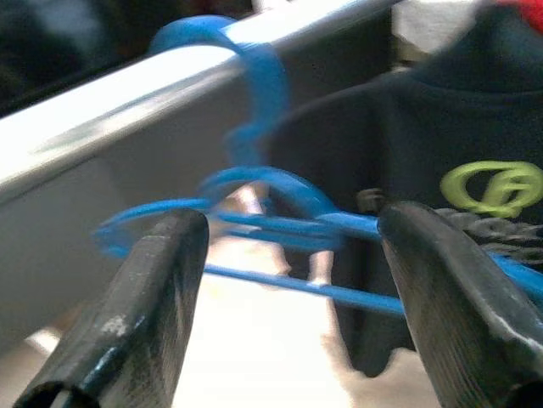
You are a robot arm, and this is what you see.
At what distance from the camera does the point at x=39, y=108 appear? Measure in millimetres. Roughly 113 mm.
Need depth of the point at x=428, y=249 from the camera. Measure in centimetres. Roughly 7.5 cm.
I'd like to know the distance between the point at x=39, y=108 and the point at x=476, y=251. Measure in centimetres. Roughly 13.3 cm.
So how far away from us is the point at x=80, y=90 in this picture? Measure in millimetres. Roughly 117 mm.
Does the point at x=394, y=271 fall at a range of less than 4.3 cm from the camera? Nope.
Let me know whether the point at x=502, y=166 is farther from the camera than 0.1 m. Yep.
